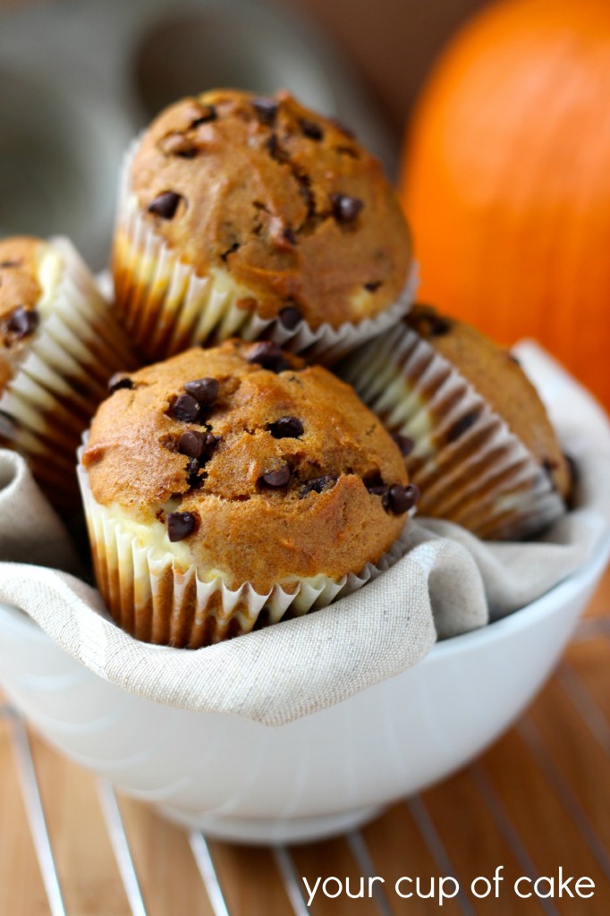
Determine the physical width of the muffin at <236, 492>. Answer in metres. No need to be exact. 0.07
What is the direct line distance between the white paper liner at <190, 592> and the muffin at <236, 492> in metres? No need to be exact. 0.02
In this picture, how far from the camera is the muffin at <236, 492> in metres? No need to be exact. 0.30
